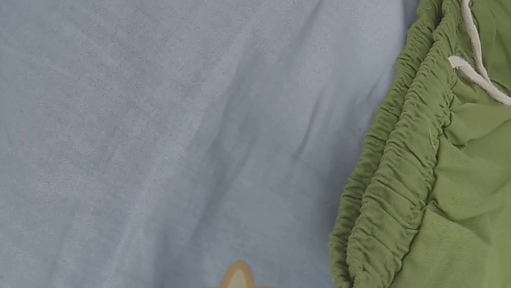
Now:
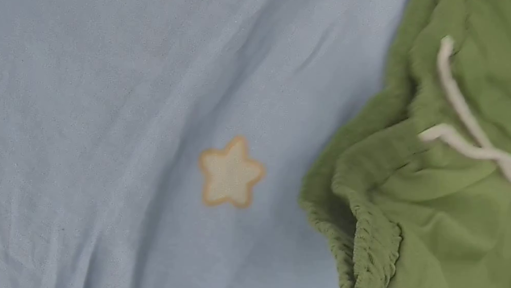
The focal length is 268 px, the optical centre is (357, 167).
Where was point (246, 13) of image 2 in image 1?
[212, 93]
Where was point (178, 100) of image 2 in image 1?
[139, 233]
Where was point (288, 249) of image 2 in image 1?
out of view
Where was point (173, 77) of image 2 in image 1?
[125, 201]
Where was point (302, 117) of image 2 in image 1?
[309, 217]
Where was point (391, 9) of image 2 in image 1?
[378, 61]
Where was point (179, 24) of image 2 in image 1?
[121, 121]
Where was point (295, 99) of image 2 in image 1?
[296, 196]
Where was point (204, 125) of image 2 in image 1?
[184, 260]
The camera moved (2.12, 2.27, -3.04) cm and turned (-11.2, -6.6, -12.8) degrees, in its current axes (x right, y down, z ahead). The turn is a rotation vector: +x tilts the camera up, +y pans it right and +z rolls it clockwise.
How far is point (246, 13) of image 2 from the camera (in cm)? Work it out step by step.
Match in image 1: (212, 93)
Lens distortion: too large to triangulate
Depth ≈ 11.5 cm
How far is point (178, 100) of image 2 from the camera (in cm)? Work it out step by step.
Match in image 1: (139, 233)
Lens distortion: too large to triangulate
Depth ≈ 10.8 cm
